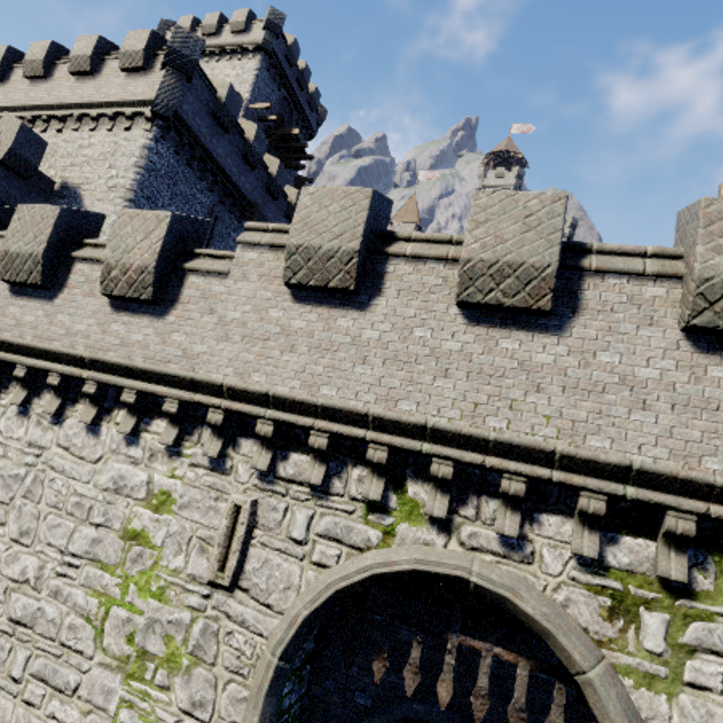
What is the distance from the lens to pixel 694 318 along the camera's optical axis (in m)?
7.14

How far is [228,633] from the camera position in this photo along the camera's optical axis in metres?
8.28

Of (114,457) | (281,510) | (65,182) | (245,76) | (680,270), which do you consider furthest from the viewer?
(245,76)

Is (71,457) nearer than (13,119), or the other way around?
(71,457)

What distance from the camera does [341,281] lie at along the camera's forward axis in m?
8.57

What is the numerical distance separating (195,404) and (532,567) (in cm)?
601

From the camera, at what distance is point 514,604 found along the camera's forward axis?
728 cm

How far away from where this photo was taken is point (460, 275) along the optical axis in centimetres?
798

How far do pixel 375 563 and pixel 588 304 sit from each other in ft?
16.2

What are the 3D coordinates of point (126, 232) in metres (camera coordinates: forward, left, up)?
(9.88, 4.75, 2.62)

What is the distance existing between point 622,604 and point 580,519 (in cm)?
113

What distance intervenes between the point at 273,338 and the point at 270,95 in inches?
1440

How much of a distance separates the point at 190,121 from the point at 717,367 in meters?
21.9

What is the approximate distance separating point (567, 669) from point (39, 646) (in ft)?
28.8

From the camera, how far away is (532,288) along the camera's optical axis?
25.2 feet

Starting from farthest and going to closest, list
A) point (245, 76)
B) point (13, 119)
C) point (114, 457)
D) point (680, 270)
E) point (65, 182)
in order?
point (245, 76), point (65, 182), point (13, 119), point (114, 457), point (680, 270)

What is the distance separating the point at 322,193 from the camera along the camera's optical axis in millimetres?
8900

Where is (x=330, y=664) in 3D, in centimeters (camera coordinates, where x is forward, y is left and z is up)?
(1018, 65, -584)

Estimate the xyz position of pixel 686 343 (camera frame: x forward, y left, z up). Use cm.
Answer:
(738, -437, 27)

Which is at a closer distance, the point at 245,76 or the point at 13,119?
the point at 13,119

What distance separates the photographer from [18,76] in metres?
23.5

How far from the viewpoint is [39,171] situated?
2032 centimetres

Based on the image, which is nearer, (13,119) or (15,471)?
(15,471)
